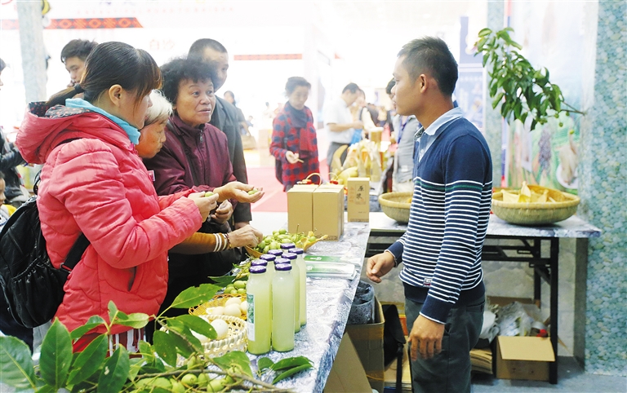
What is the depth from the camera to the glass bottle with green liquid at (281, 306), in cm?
129.8
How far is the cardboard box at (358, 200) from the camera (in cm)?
328.1
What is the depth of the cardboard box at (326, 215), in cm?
275.6
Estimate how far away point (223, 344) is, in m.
1.333
